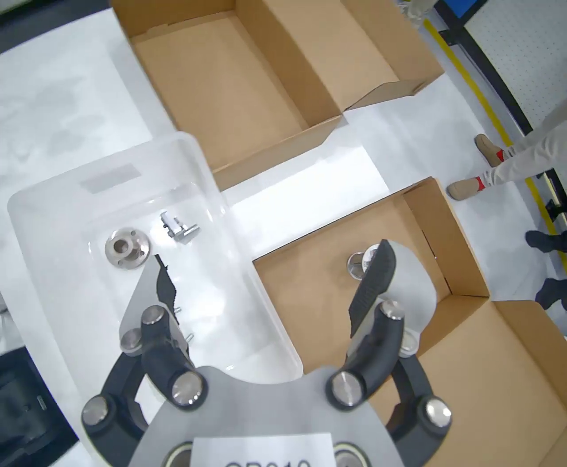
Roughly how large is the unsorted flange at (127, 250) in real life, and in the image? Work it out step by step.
True span ≈ 5.6 cm
Endpoints: (127, 228), (127, 269)
Span in pixels = 269 − 228 = 41 px
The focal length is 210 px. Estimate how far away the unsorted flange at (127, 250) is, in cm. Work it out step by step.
Distance = focal length × true span / span in pixels = 210 × 5.6 / 41 = 28.7 cm
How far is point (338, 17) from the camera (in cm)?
37.6
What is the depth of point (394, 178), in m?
1.076
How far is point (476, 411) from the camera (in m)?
0.240
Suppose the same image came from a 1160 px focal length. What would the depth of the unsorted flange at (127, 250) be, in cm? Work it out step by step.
Distance = focal length × true span / span in pixels = 1160 × 5.6 / 41 = 158.4 cm
